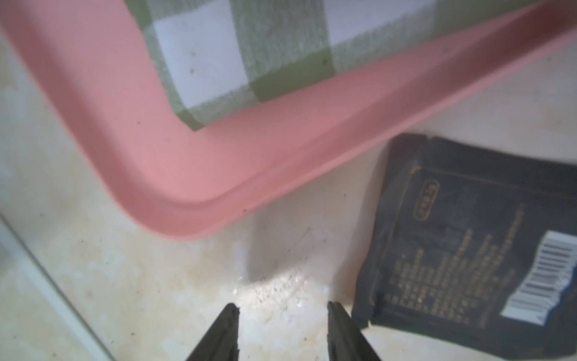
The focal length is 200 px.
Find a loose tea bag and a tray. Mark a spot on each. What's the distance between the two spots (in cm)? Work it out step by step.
Loose tea bag: pixel (462, 250), depth: about 7.6 cm
Tray: pixel (219, 162), depth: about 8.4 cm
Gap in the image plane: about 10.0 cm
Depth gap = 8.4 - 7.6 = 0.8 cm
Distance = sqrt(gap in the image plane^2 + depth gap^2) = sqrt(10.0^2 + 0.8^2) = 10.0 cm
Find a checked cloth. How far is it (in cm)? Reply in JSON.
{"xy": [250, 46], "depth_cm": 5.7}
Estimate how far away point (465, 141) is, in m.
0.071
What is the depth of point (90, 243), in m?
0.112
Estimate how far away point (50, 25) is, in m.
0.079
